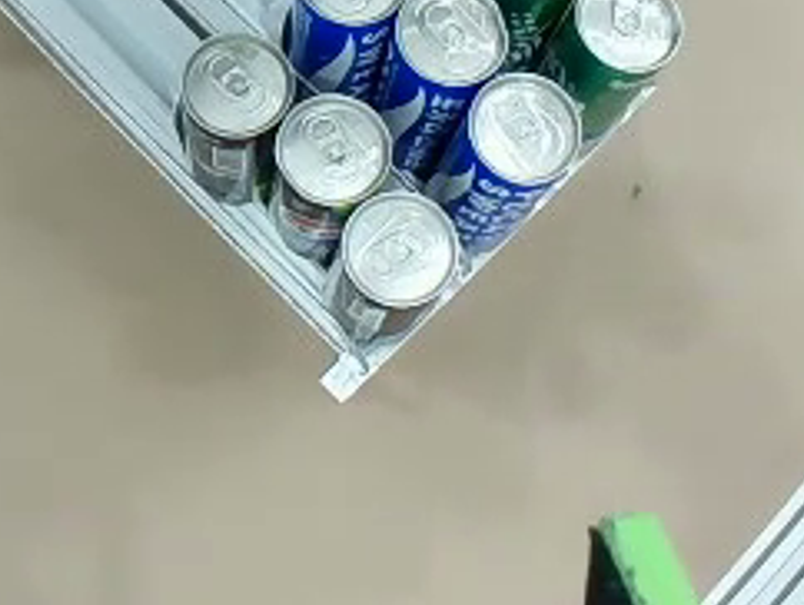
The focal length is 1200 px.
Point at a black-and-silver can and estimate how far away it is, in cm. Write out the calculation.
Pixel: (240, 84)
Opposite edges: (182, 103), (275, 129)
Apparent span = sqrt((275 - 182)**2 + (129 - 103)**2) = 97 px
Real span ~ 4.3 cm
Distance = focal length * real span / apparent span = 1200 * 4.3 / 97 = 53.2 cm
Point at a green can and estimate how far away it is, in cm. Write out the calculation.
Pixel: (622, 31)
Opposite edges: (563, 24), (656, 81)
Apparent span = sqrt((656 - 563)**2 + (81 - 24)**2) = 109 px
Real span ~ 5.1 cm
Distance = focal length * real span / apparent span = 1200 * 5.1 / 109 = 56.1 cm
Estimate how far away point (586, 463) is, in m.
0.62
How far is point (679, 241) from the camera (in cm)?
65.2
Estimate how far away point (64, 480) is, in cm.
60.5
